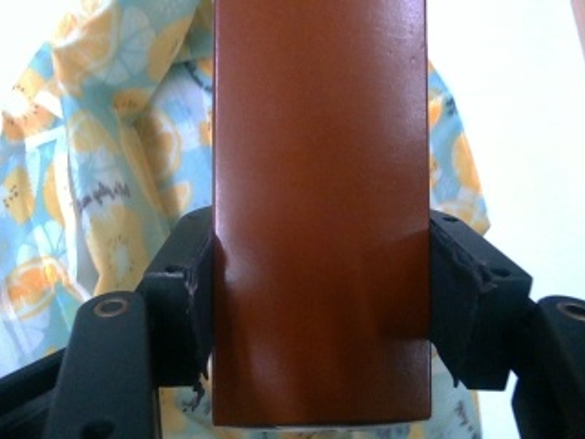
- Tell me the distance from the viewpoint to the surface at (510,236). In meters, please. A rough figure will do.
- Estimated at 0.29 m.
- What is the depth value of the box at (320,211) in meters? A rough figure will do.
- Its depth is about 0.09 m.
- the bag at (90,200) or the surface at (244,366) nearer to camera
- That would be the surface at (244,366).
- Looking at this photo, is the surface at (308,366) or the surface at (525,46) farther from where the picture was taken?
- Farther: the surface at (525,46)
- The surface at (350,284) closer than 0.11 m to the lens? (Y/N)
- Y
